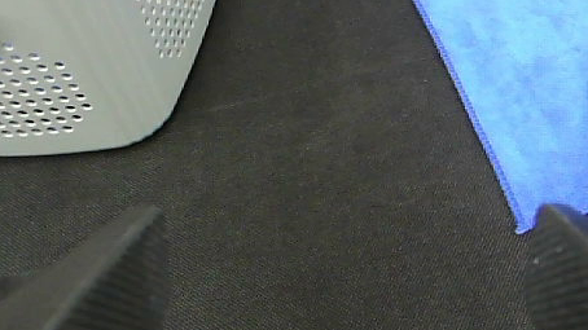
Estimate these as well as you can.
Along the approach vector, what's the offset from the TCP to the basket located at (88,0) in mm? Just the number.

246

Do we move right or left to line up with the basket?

left

